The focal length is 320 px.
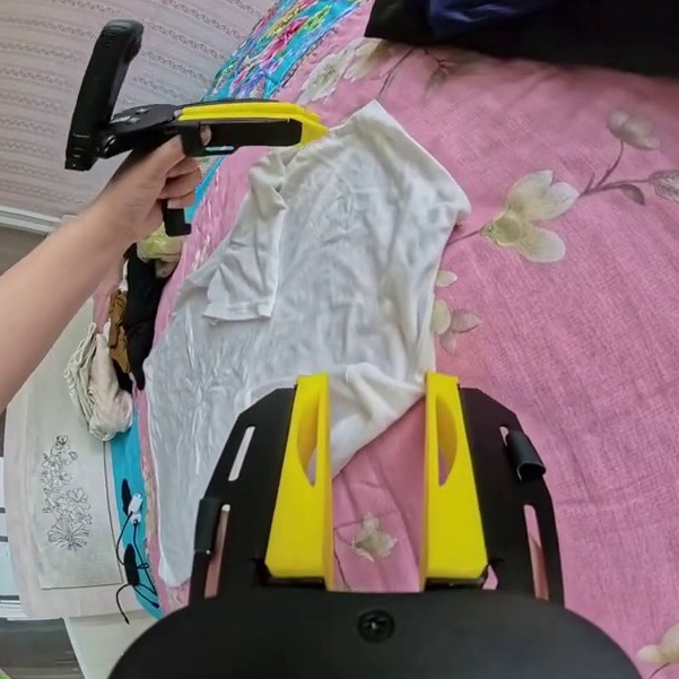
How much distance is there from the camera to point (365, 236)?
8.75 inches

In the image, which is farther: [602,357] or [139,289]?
[139,289]

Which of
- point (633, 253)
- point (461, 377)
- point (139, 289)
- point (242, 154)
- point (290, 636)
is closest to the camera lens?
point (290, 636)

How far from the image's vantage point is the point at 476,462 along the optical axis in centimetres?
7.3

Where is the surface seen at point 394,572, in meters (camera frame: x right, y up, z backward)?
(0.031, -0.142, -0.158)

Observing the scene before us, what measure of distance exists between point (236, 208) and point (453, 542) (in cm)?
46.7

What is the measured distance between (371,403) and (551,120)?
0.203 metres

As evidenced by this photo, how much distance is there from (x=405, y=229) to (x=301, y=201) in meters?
0.159

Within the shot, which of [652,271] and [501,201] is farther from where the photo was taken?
[501,201]

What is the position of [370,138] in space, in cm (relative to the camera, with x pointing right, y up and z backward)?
(2.1, 17.3, -24.4)

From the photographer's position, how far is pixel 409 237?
18.5 centimetres

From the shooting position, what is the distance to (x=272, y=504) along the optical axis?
0.226ft

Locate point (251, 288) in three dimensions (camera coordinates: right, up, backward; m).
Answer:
(-0.101, 0.059, -0.356)

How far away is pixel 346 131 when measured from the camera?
0.271 meters

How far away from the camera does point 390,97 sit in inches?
9.45

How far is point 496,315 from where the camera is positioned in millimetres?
142

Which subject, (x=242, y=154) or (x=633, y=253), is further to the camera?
(x=242, y=154)

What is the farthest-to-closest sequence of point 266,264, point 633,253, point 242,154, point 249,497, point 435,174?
point 242,154, point 266,264, point 435,174, point 633,253, point 249,497

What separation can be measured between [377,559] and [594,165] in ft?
0.854

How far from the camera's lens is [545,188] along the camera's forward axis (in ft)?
0.438

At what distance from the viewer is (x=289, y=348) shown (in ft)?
0.905

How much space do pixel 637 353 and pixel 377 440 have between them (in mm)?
147

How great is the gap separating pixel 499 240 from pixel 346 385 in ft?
0.402
